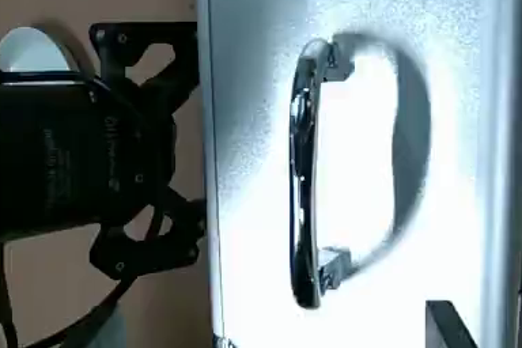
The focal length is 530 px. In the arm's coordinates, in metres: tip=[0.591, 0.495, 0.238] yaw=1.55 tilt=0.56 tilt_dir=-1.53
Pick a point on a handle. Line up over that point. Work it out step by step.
Handle: at (325, 59)
Spot straight below the gripper: (391, 226)
Gap right in the image ≈ -0.019 m
Gap up in the image ≈ 0.071 m
Image right, in the arm's axes = (cos(yaw), sin(yaw)) = (cos(1.55), sin(1.55)) = (0.021, 1.000)
Image up, in the arm's axes = (-sin(yaw), cos(yaw)) = (-1.000, 0.021)
Move = gap right × image right + gap up × image up = -0.019 × (0.021, 1.000) + 0.071 × (-1.000, 0.021) = (-0.071, -0.018) m
Target = tip + move = (0.591, 0.495) + (-0.071, -0.018) = (0.520, 0.477) m
Length of the move = √((-0.071)² + (-0.018)²) = 0.073 m
Already lined up (within 0.02 m)? 0.073 ≥ 0.02, so no
